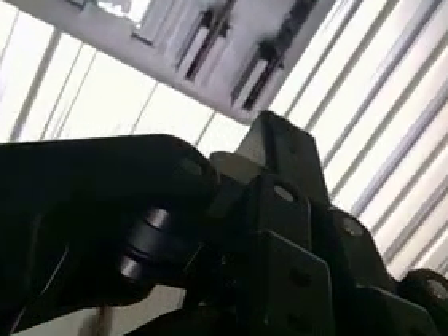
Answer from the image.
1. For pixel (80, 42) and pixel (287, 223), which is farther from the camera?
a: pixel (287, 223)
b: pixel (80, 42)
b
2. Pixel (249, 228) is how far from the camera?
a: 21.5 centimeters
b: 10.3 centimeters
b
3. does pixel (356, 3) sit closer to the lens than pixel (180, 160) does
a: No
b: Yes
a
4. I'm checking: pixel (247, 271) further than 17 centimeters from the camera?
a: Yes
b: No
b
